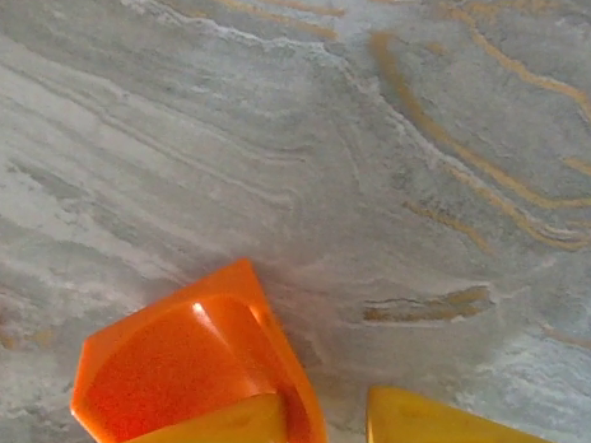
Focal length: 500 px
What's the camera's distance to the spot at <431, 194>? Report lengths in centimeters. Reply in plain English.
The spot at <431, 194> has a depth from the camera of 8.8cm.
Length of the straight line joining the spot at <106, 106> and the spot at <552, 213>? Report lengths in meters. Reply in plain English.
The spot at <106, 106> and the spot at <552, 213> are 0.082m apart.
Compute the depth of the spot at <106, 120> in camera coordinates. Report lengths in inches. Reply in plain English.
From the viewpoint of this photo, the spot at <106, 120> is 3.6in away.
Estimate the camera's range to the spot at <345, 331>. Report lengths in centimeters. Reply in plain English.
The range from the camera to the spot at <345, 331> is 9.6cm.
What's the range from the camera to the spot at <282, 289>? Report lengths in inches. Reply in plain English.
In camera coordinates, the spot at <282, 289> has a depth of 3.7in.
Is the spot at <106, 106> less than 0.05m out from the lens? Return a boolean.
false
